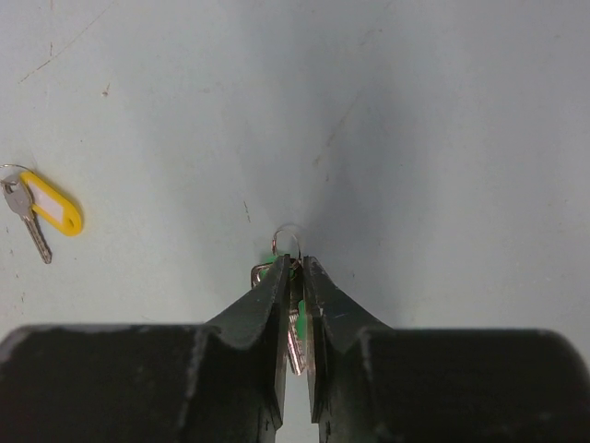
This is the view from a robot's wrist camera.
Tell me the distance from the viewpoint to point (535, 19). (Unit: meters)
That's 0.114 m.
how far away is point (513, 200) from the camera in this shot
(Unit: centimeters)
Roughly 12.8 cm from the viewpoint.
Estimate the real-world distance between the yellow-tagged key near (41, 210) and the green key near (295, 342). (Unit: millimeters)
Close to 165 mm.
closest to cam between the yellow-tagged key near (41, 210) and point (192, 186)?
Point (192, 186) is closer.
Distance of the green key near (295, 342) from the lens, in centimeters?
The depth is 16.2 cm.
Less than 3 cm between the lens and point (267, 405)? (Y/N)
N
